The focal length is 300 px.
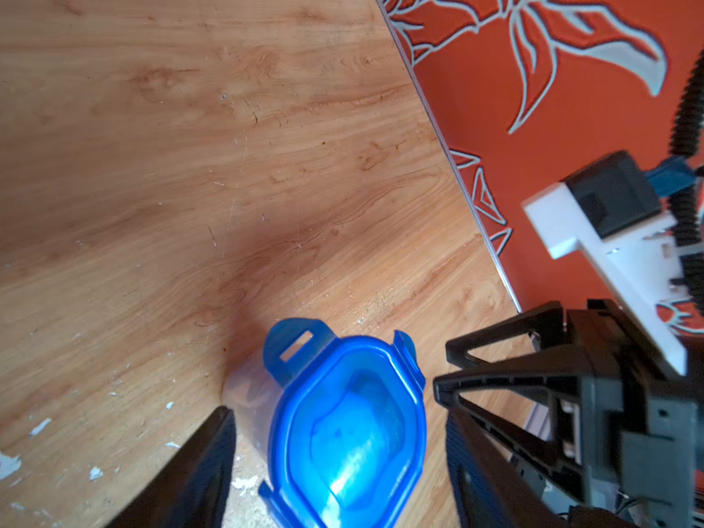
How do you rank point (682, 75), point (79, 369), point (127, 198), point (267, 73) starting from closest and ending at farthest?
point (79, 369)
point (127, 198)
point (267, 73)
point (682, 75)

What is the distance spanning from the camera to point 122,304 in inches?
8.37

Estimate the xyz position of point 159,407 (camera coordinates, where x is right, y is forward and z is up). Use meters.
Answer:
(-0.140, 0.215, -0.098)

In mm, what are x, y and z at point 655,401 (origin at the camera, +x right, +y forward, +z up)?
(126, 127, -54)

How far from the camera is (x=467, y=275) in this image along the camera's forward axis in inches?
17.81

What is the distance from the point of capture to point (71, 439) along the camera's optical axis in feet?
0.612

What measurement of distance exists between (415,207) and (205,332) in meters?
0.302

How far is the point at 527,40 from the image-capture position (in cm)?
42.1

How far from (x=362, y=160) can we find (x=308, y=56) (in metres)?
0.134

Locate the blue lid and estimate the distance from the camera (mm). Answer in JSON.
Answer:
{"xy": [348, 439], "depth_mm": 149}

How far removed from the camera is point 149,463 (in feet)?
0.678

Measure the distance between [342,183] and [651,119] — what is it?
39.6 centimetres

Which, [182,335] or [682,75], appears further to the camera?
[682,75]

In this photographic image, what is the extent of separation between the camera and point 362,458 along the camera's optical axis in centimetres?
15.2

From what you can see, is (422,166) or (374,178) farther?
(422,166)

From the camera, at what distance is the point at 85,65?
22.5 centimetres

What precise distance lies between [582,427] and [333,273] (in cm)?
22.8

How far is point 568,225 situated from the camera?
144mm
